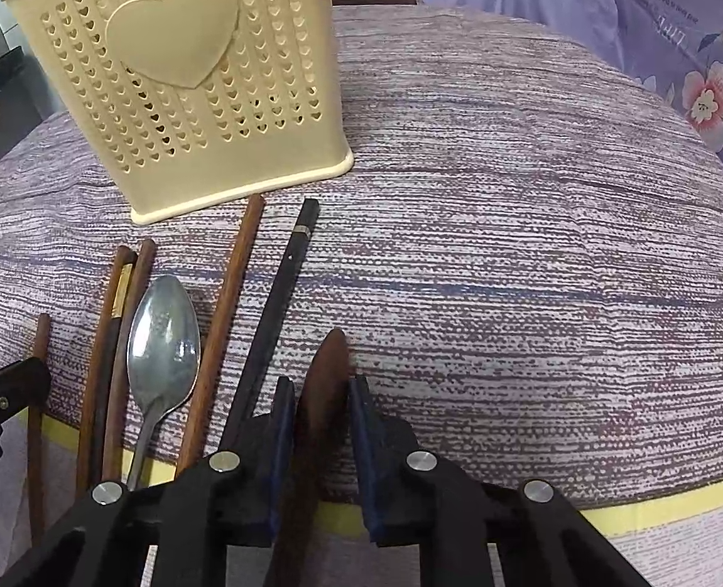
**Question:** Give the depth of the spot at pixel (85, 179) relative to the camera.
**Answer:** Roughly 22.9cm.

**Question:** what depth is the spot at pixel (514, 293) at
**Answer:** 15.0cm, roughly.

**Question:** Report the depth value at the spot at pixel (291, 586).
**Answer:** Around 9.1cm.

**Question:** Give the 3D distance separating the spot at pixel (514, 293) and the spot at pixel (448, 474).
**Answer:** approx 9.3cm

**Question:** Measure the spot at pixel (195, 60) to the spot at pixel (321, 541), straight line.
**Answer:** 18.7cm

**Question:** Tell me how much more distant the spot at pixel (321, 541) is than the spot at pixel (448, 474).
**Answer:** 2.5cm farther.

**Question:** how far away is the spot at pixel (195, 60) from the camera in this shot
**Answer:** 13.0cm from the camera.

**Question:** Find the distance between the spot at pixel (284, 325) and the camera.
**Answer:** Maybe 14.9cm.

